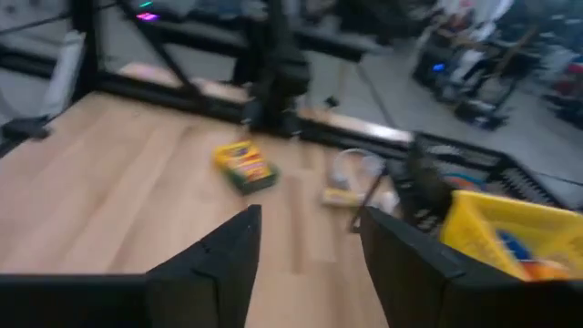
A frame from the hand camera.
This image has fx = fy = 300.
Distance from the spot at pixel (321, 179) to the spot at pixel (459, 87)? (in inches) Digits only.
178.7
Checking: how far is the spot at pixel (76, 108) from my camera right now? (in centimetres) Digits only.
51.7
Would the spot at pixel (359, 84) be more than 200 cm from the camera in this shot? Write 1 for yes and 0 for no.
1
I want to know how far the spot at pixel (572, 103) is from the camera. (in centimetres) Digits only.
429.5
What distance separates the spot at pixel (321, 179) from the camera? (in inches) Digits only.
21.9
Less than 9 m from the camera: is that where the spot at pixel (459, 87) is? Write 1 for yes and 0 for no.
1
